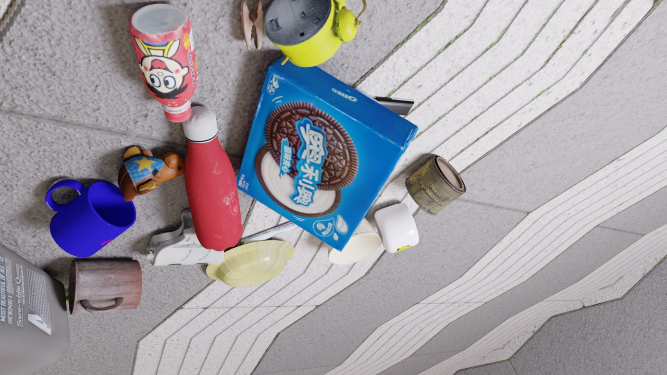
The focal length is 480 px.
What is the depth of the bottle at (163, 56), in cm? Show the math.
Edge pixels: (156, 3), (176, 122)
True size across the line of sight ≈ 13.7 cm
Size in pixels = sqrt((176 - 156)^2 + (122 - 3)^2) = 121 px
Distance = focal length * true size / size in pixels = 480 * 13.7 / 121 = 54.3 cm
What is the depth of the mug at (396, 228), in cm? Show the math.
Edge pixels: (390, 205), (404, 249)
True size across the line of sight ≈ 9.7 cm
Size in pixels = sqrt((404 - 390)^2 + (249 - 205)^2) = 46 px
Distance = focal length * true size / size in pixels = 480 * 9.7 / 46 = 101.2 cm
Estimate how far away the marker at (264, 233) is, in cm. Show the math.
Edge pixels: (239, 244), (295, 224)
True size across the line of sight ≈ 11.5 cm
Size in pixels = sqrt((295 - 239)^2 + (244 - 224)^2) = 59 px
Distance = focal length * true size / size in pixels = 480 * 11.5 / 59 = 93.6 cm
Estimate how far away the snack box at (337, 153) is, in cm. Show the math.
Edge pixels: (267, 68), (404, 152)
True size across the line of sight ≈ 22.4 cm
Size in pixels = sqrt((404 - 267)^2 + (152 - 68)^2) = 161 px
Distance = focal length * true size / size in pixels = 480 * 22.4 / 161 = 66.8 cm
